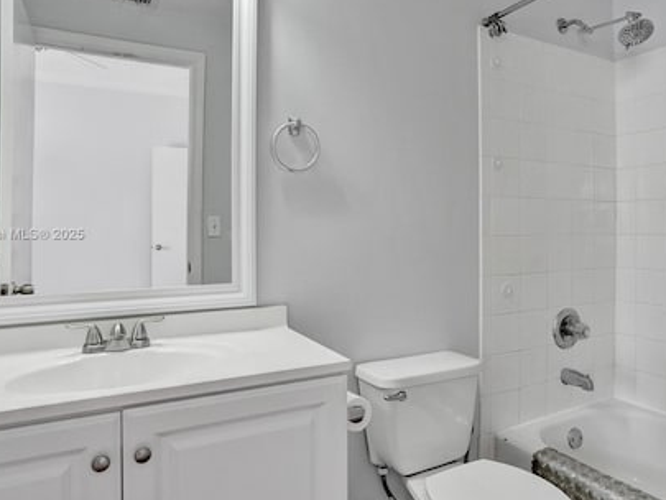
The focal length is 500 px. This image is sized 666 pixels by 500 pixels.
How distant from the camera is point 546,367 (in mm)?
2134

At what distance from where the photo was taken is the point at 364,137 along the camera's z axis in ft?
5.76

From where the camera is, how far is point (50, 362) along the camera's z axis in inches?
51.0

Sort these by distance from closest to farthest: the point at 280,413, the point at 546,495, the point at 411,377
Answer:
the point at 280,413, the point at 546,495, the point at 411,377

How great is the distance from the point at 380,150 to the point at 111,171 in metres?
0.85

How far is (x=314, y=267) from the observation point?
1.70 m

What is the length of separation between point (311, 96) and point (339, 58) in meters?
0.17

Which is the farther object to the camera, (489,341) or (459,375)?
(489,341)

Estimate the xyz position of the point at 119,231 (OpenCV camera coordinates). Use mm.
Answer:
(-588, -56, 1502)

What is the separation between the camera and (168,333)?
1.51 metres

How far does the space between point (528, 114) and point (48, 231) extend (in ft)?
5.84

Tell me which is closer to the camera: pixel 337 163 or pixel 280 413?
pixel 280 413

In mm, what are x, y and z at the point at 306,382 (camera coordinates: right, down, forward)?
(-53, 301, 1173)

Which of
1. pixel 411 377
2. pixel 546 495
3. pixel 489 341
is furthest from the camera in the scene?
pixel 489 341

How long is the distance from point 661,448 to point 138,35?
2.48 metres

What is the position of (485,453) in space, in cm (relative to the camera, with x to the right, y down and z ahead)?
(63, 82, 200)

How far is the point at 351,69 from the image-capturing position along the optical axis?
1.73m

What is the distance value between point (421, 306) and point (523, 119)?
923 millimetres

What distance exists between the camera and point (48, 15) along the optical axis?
1.44 m

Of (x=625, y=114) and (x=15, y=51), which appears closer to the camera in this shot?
(x=15, y=51)

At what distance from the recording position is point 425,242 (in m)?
1.87

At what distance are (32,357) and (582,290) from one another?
2.08 meters

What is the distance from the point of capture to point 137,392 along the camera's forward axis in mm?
1037
